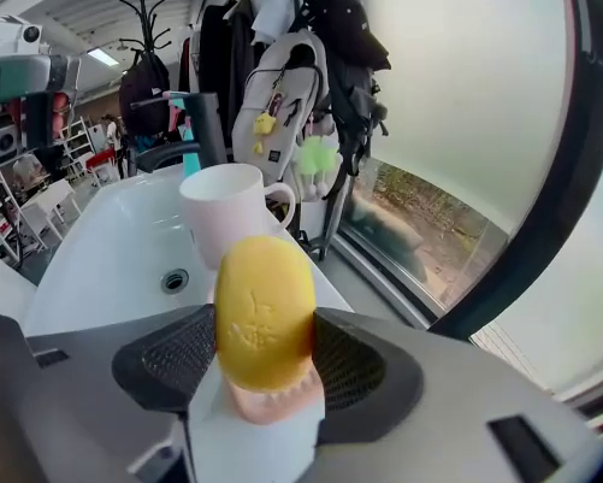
What is the depth separation between the surface at 282,187 and the surface at 262,63, the farther of the two? No need to be exact.
~9in
Q: distance between the surface at 262,63 and the surface at 372,298? No need to be exact.
~49in
depth from camera for the surface at 140,157
No need to be exact.
~6in
does the surface at 253,347 exceed 6in in distance from the camera
True or false?
False
Let me know whether the surface at 372,298 is farther from the camera than 90in. True or false?
False
How far is it from the surface at 376,86 over to the surface at 282,187? No need to be exact.
~23in
